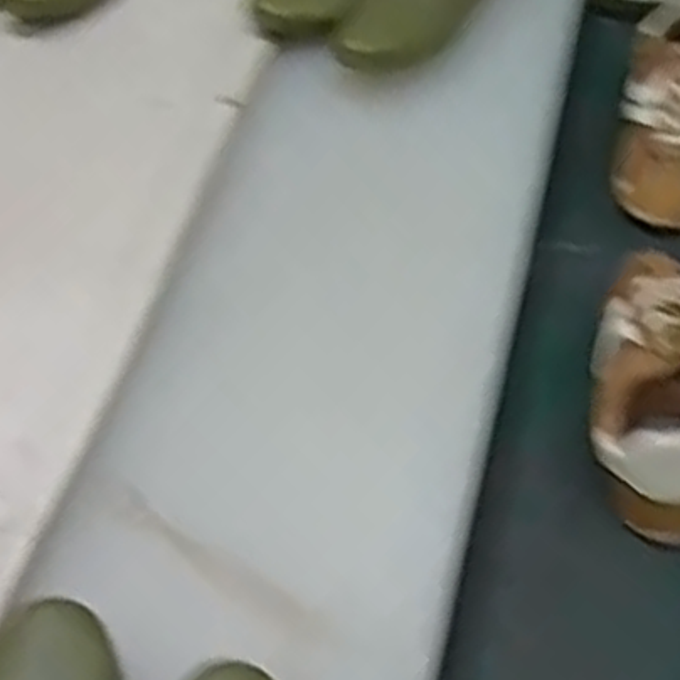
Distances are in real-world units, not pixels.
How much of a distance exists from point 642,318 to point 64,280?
38.4 centimetres

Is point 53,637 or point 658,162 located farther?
point 658,162

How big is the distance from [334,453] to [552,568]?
0.156m

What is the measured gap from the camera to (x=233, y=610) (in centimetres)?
60.7

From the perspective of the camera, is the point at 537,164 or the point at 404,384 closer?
the point at 404,384

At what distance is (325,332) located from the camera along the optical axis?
66.1cm

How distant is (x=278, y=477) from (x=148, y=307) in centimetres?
19.8

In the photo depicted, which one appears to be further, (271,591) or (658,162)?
(658,162)

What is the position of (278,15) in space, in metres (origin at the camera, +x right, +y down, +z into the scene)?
(-0.049, -0.265, 0.963)

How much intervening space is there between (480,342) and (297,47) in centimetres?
37.6

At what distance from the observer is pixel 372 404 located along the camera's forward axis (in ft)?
2.132

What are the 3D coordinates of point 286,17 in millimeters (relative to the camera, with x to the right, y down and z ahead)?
(-43, -264, 964)

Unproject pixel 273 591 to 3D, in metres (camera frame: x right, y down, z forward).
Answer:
(-0.036, 0.137, 0.612)

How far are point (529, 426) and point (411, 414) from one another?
0.400 feet

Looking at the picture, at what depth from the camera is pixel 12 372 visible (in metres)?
0.746

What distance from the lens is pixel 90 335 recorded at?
76.4 centimetres

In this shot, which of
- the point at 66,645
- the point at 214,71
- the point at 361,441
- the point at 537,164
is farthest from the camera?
the point at 214,71

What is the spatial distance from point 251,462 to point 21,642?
0.151m

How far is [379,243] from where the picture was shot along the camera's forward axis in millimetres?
707

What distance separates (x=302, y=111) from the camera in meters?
0.831

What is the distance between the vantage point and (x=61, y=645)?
564mm

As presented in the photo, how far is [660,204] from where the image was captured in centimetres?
88.3

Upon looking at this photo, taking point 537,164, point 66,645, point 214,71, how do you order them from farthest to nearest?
point 214,71 > point 537,164 > point 66,645
